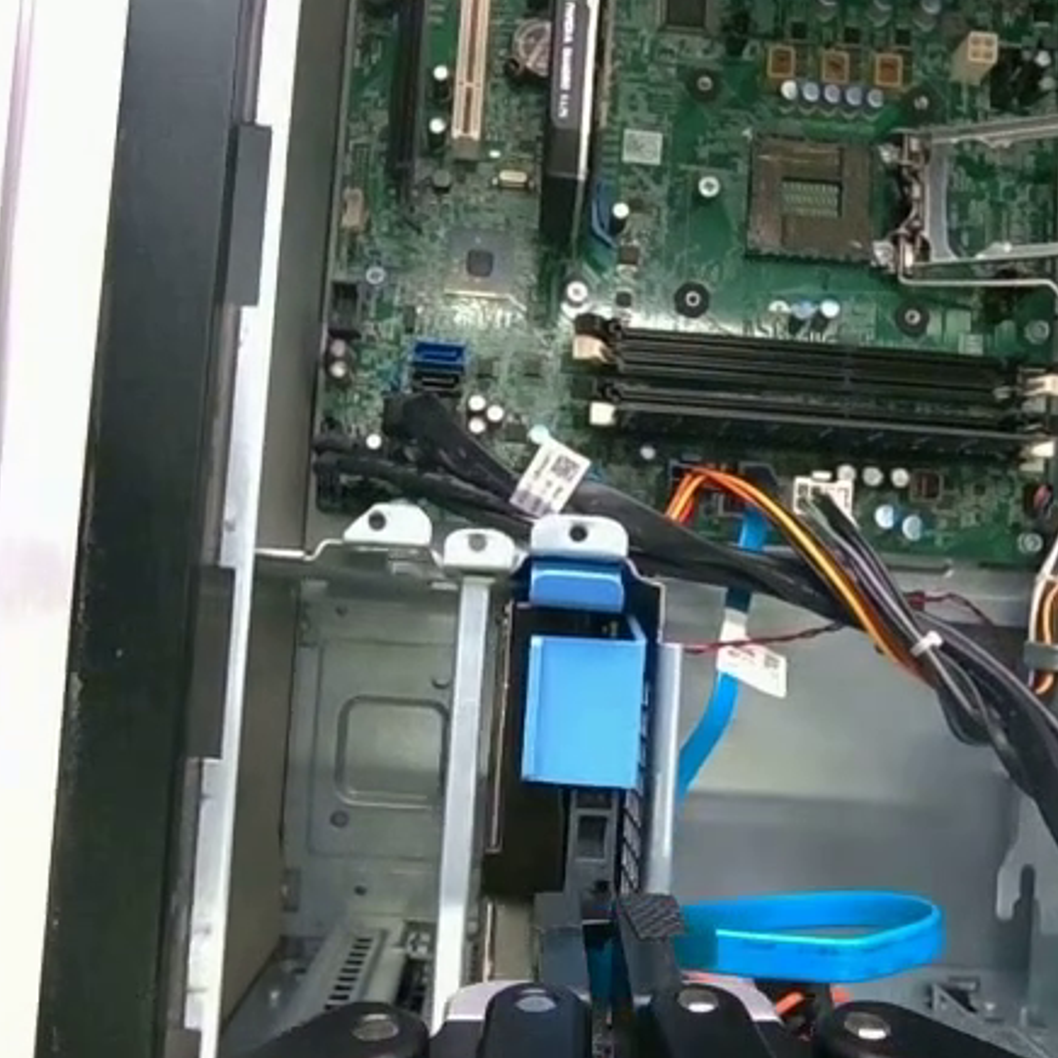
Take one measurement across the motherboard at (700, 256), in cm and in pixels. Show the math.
Physical span ≈ 23.6 cm
Endpoints: (334, 242), (1047, 270)
Apparent span = √((1047 − 334)² + (270 − 242)²) = 714 px
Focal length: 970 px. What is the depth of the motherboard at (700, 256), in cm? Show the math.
Depth = focal length × physical span / apparent span = 970 × 23.6 / 714 = 32.1 cm
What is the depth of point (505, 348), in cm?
31.5
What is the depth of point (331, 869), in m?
0.318
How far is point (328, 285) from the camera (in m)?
0.312
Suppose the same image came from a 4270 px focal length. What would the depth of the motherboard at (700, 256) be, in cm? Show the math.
Depth = focal length × physical span / apparent span = 4270 × 23.6 / 714 = 141.1 cm
